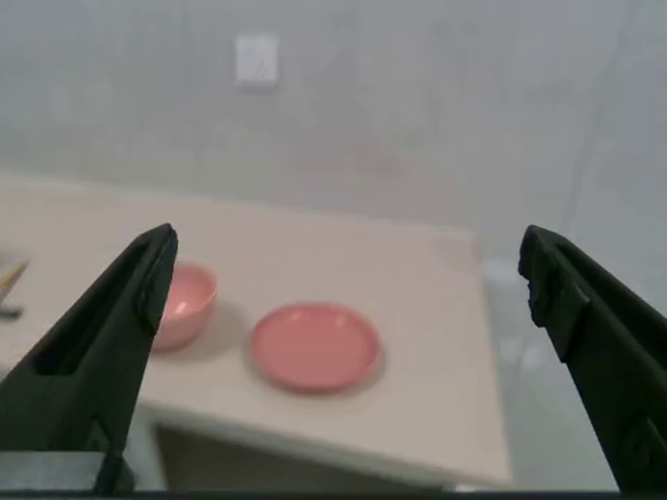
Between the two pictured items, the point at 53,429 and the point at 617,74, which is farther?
the point at 617,74

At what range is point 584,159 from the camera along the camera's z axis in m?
0.83

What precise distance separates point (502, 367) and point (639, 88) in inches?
25.46

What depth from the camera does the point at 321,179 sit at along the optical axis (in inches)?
38.39

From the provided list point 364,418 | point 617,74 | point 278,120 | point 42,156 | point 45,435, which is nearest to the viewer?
point 45,435

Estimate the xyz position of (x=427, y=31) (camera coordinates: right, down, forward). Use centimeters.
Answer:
(16.2, -38.1, 79.5)

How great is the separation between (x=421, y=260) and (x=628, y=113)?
0.43 meters

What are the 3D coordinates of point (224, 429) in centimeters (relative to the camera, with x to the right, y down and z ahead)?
(-11.9, 19.6, 49.0)

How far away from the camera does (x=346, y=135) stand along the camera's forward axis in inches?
36.03

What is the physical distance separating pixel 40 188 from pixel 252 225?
58.4 cm

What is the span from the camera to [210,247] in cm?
83.9

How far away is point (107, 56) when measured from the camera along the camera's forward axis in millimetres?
958

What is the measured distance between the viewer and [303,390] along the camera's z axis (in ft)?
1.75

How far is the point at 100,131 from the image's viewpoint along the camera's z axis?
1054mm

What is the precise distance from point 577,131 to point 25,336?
36.75 inches

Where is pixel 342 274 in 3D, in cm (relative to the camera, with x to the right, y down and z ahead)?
(1.4, 4.2, 77.0)

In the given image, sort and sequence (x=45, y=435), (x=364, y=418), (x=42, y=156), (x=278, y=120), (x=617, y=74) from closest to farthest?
(x=45, y=435)
(x=364, y=418)
(x=617, y=74)
(x=278, y=120)
(x=42, y=156)

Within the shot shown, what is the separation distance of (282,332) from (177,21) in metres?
0.67

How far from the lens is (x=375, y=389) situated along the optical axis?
0.54 metres

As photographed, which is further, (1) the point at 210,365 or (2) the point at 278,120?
(2) the point at 278,120

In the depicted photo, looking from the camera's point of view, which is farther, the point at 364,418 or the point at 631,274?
the point at 631,274

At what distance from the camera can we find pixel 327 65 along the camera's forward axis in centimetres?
86.0

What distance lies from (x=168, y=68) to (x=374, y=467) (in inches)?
33.88
